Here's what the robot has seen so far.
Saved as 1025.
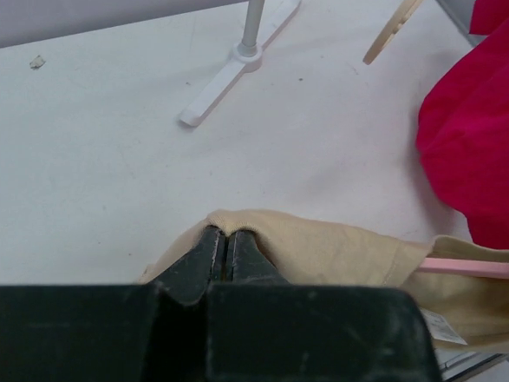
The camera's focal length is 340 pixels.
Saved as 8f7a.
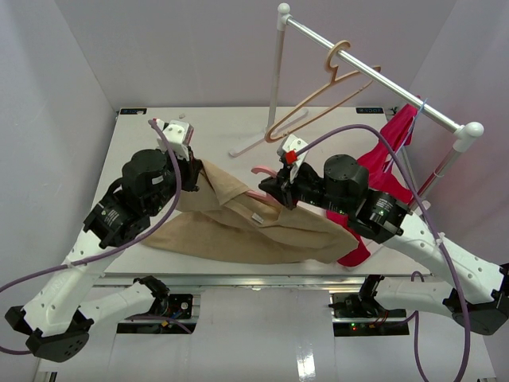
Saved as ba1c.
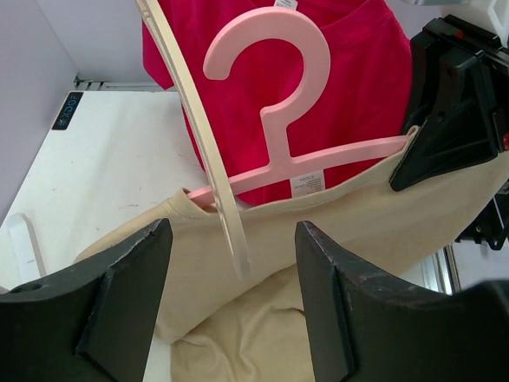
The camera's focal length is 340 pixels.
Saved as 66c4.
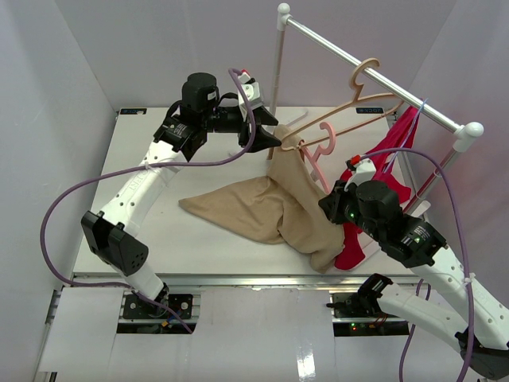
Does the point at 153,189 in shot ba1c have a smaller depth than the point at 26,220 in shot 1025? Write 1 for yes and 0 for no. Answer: 0
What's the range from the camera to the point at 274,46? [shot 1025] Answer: 0.656 metres.
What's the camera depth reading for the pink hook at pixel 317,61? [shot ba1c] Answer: 0.207 metres.
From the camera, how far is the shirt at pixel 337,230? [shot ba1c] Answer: 0.333 metres.
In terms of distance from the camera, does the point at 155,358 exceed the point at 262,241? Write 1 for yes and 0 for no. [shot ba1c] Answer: 1
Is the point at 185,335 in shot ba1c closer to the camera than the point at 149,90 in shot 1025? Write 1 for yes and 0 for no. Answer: 1
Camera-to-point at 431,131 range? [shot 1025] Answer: 0.563 metres.
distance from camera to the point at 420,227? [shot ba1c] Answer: 0.355 metres.
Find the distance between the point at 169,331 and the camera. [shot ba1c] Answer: 0.439 metres.
